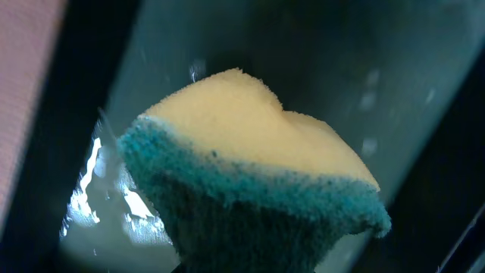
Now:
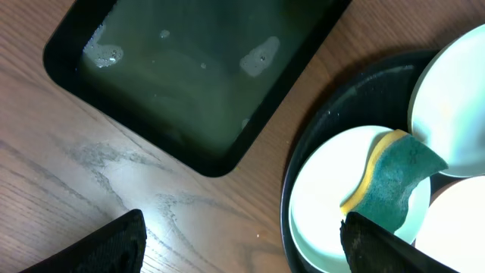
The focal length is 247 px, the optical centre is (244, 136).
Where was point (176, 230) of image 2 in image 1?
out of view
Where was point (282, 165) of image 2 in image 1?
out of view
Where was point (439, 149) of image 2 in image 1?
out of view
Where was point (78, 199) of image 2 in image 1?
out of view
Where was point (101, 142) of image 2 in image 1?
out of view
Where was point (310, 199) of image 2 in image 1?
out of view
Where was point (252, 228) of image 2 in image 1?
out of view
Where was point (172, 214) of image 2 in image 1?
out of view
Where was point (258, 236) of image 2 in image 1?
out of view
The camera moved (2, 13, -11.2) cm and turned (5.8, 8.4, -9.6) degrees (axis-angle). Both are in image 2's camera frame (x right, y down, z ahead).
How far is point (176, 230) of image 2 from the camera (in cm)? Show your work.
Match in image 1: out of view, so can't triangulate
Depth ~ 27.9 cm
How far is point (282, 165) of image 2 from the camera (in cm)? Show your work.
Match in image 1: out of view, so can't triangulate
Depth ~ 29.0 cm
